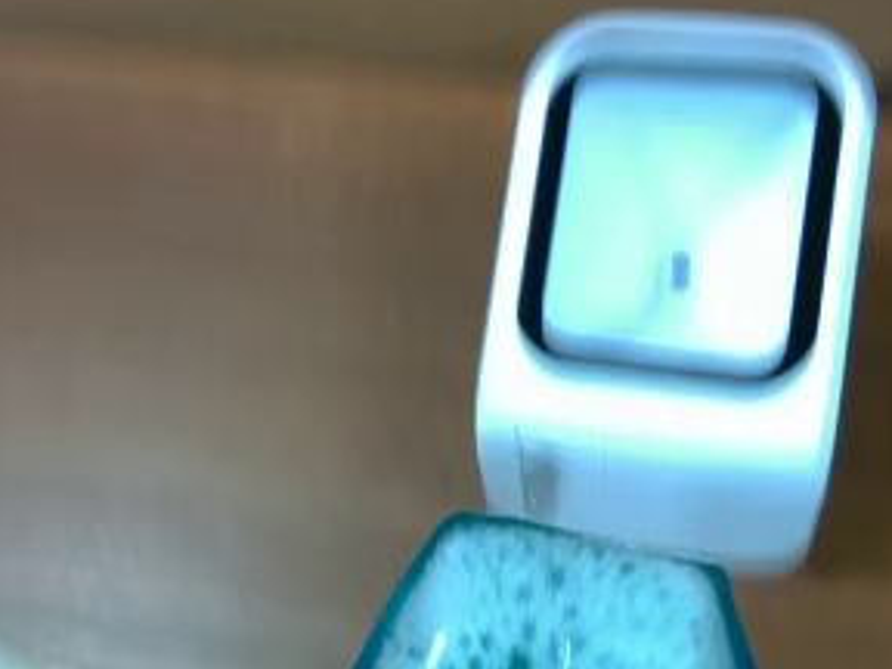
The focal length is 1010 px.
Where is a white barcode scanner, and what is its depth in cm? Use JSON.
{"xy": [682, 218], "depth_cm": 24.7}
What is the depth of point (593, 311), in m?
0.25
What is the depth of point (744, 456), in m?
0.24
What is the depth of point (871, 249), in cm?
32.7
